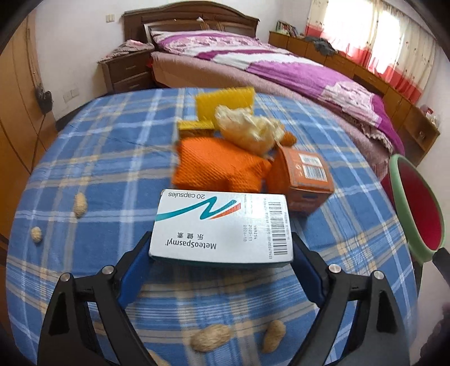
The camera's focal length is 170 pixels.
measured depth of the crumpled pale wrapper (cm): 15
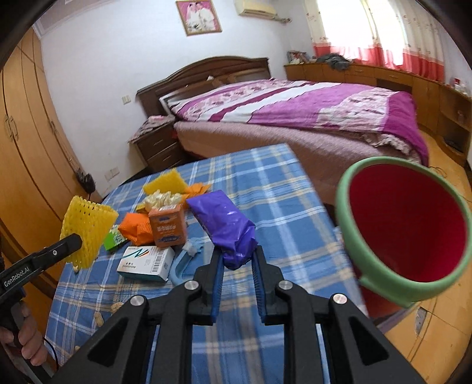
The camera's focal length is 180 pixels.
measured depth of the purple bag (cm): 13
